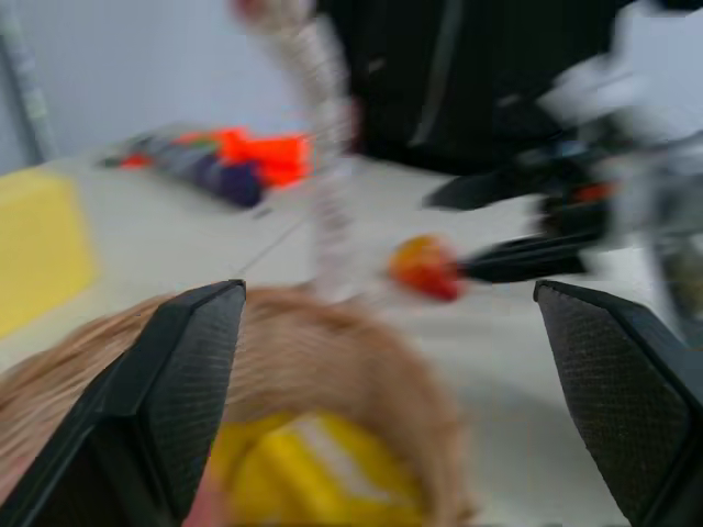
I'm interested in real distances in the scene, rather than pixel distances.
measured distance pixel x=272, y=363 to pixel x=650, y=320	21.3 cm
lens-to-pixel x=171, y=485 distance	6.4 cm
pixel x=182, y=178 depth from viewpoint	57.4 cm
pixel x=272, y=363 farther than pixel x=650, y=320 by	18.4 cm
closest between pixel x=322, y=67 and pixel x=280, y=325	pixel x=322, y=67
pixel x=171, y=485 distance from pixel x=280, y=325	17.8 cm
pixel x=321, y=451 observed depth	20.2 cm
